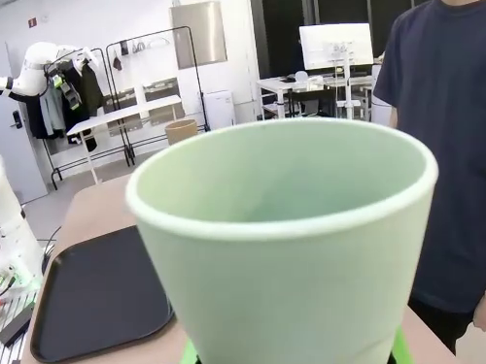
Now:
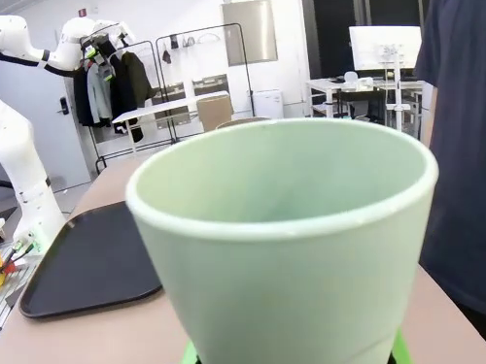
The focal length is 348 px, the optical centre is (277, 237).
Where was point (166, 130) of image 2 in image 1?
[119, 137]
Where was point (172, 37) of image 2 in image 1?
[122, 43]
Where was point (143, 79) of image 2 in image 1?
[95, 87]
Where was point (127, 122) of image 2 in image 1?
[81, 133]
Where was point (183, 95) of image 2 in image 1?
[134, 101]
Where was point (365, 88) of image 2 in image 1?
[316, 87]
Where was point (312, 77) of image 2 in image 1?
[261, 76]
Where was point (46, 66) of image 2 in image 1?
[10, 94]
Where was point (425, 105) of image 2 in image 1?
[375, 100]
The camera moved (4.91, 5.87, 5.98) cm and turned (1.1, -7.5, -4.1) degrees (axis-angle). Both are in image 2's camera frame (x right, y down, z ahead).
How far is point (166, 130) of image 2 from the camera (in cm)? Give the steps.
Same point in image 1: (119, 137)
Lens distortion: too large to triangulate
Estimated depth ≈ 386.8 cm
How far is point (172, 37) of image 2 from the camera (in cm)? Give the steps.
Same point in image 1: (122, 43)
Lens distortion: too large to triangulate
Estimated depth ≈ 340.8 cm
